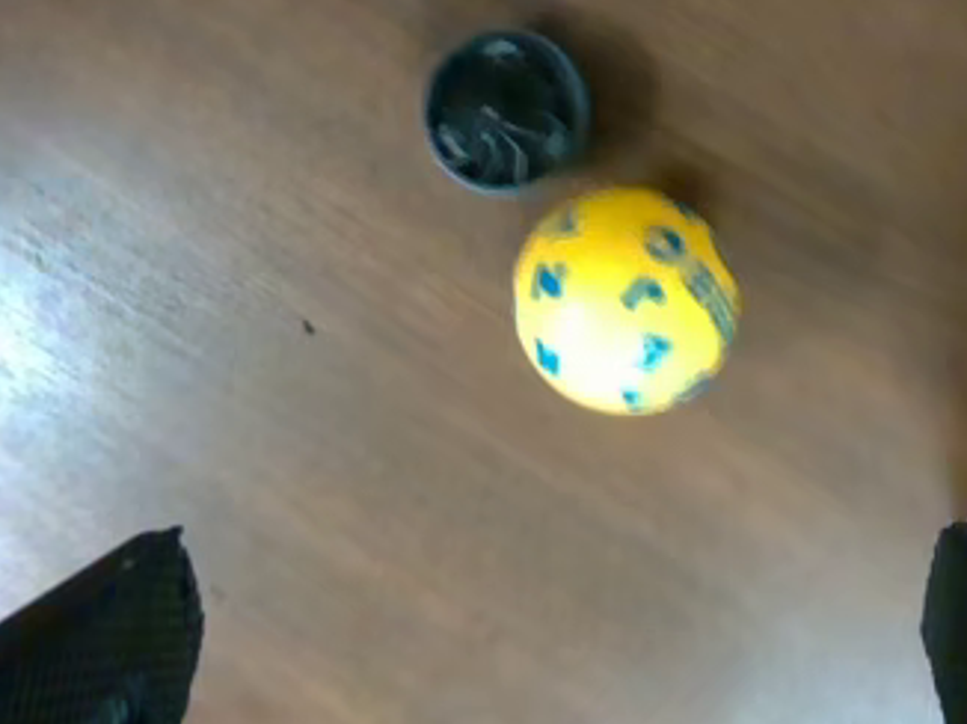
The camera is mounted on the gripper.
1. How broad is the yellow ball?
I'd put it at 6.2 centimetres.
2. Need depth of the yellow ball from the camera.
I'd say 26.3 centimetres.
